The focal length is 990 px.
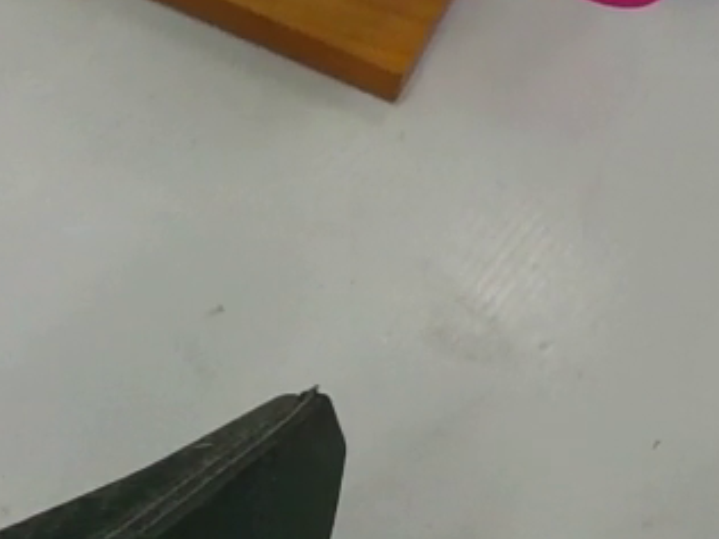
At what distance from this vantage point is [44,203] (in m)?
0.391

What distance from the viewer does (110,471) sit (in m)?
0.345

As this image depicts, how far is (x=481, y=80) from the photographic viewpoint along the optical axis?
1.450 feet

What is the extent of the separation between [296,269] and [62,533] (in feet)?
0.948

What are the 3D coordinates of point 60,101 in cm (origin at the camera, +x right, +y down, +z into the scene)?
(-10.9, -6.3, 41.3)

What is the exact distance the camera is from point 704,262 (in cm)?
40.7

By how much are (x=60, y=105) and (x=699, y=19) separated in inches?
11.61

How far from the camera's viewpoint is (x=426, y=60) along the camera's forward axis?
444mm

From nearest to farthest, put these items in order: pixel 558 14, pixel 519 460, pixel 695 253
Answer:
pixel 519 460
pixel 695 253
pixel 558 14

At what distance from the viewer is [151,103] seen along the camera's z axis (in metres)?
0.417

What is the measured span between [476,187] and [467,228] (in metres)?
0.021

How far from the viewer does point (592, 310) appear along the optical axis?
39.0 centimetres

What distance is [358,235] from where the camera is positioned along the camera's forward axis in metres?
0.397

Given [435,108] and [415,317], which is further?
[435,108]

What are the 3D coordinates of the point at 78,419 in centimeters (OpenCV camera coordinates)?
(-8.9, 5.0, 35.3)

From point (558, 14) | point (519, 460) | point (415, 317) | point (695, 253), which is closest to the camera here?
point (519, 460)

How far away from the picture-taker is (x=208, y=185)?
0.401 meters

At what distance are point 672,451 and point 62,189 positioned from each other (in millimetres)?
246

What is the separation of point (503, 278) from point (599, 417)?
2.66 inches

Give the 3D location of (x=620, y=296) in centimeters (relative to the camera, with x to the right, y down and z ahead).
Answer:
(10.6, 1.1, 39.5)

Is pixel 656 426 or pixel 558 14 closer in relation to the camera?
pixel 656 426

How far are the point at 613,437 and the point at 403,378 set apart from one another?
0.082 metres
